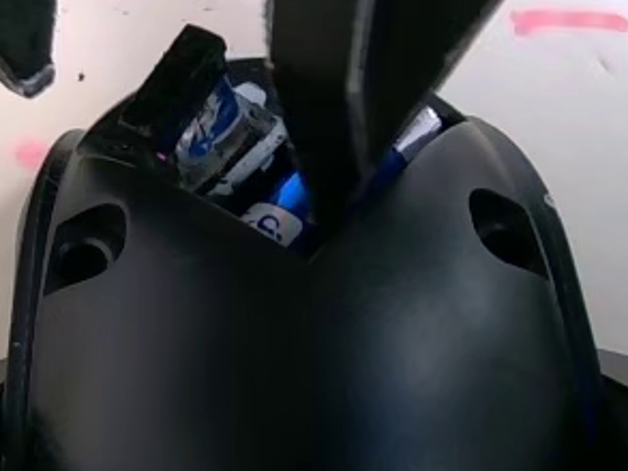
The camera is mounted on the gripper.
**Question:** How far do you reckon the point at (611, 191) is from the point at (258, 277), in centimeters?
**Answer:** ~6.7 centimeters

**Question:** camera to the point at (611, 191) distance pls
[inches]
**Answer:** ~5.0 inches

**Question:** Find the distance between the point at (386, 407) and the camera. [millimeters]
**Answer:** ~75 millimeters

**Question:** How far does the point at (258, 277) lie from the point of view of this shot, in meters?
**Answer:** ~0.080 meters

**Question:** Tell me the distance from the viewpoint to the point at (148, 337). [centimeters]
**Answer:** ~7.6 centimeters

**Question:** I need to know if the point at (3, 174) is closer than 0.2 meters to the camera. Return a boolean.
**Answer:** True

